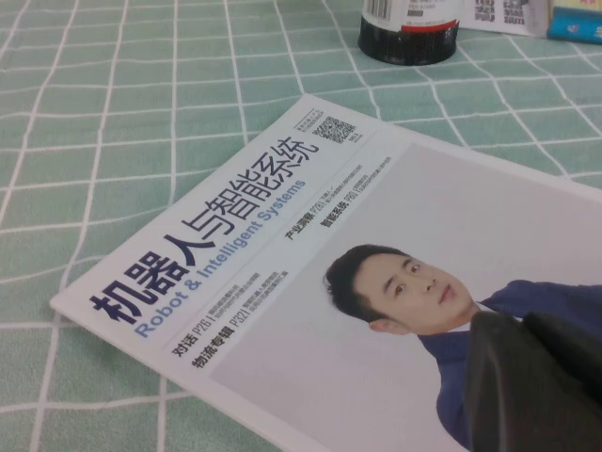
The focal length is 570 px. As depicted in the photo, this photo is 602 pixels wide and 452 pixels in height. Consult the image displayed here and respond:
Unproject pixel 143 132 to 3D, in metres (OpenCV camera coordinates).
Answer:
(-0.104, -0.069, 0.393)

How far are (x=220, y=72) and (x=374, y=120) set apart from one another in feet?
0.494

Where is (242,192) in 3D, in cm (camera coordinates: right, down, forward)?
(-3.0, -2.3, 32.2)

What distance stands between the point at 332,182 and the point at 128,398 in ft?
0.531

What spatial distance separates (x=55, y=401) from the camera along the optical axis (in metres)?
0.237

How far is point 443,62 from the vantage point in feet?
1.542

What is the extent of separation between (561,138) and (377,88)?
13.5 centimetres

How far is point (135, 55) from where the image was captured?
48.2cm

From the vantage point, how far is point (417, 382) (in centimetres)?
23.3

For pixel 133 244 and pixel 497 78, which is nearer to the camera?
pixel 133 244

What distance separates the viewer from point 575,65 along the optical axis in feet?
1.530

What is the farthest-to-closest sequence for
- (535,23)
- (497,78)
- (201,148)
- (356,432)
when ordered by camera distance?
1. (535,23)
2. (497,78)
3. (201,148)
4. (356,432)

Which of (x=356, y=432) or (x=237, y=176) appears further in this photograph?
(x=237, y=176)

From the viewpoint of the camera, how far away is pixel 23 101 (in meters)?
0.424

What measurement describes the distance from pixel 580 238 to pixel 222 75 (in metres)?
0.289

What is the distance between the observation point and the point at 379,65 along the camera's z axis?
1.535 feet

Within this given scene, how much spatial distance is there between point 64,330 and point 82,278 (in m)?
0.028

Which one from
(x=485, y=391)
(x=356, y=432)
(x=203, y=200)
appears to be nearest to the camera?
(x=485, y=391)

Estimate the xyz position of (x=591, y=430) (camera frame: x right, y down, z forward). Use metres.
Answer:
(0.036, 0.024, 0.069)

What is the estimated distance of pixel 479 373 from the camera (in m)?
0.108

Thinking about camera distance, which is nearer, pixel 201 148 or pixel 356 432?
pixel 356 432

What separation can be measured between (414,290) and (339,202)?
0.072 meters

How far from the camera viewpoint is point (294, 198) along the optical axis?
318 millimetres
